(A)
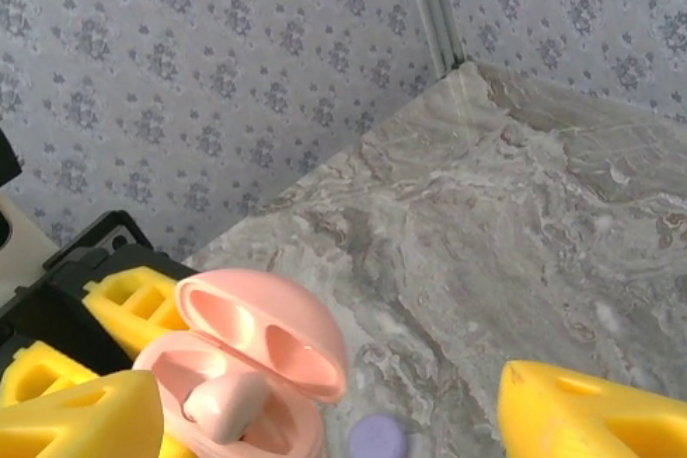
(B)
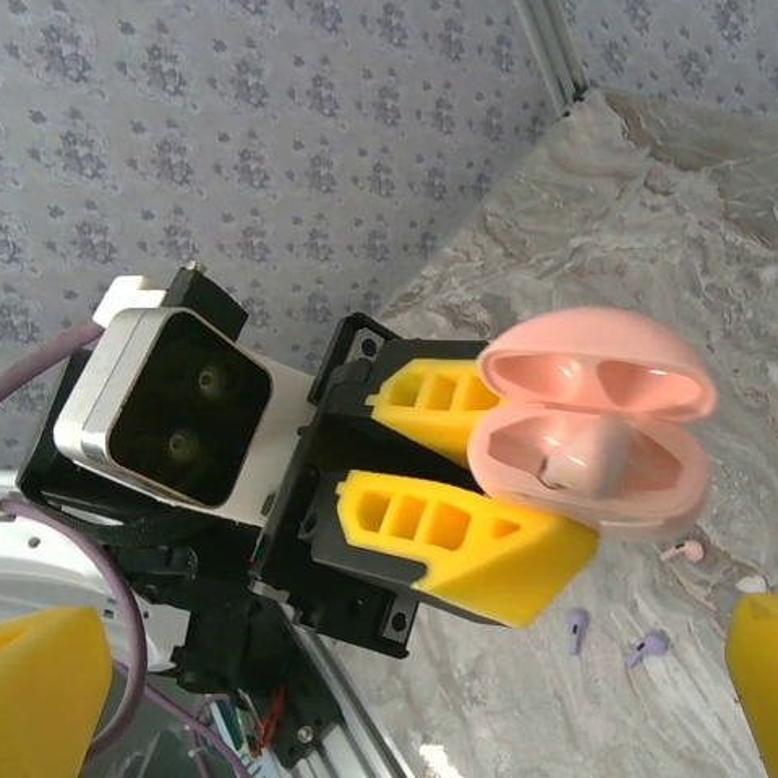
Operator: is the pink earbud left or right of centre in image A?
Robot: left
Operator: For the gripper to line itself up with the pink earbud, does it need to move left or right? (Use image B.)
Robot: right
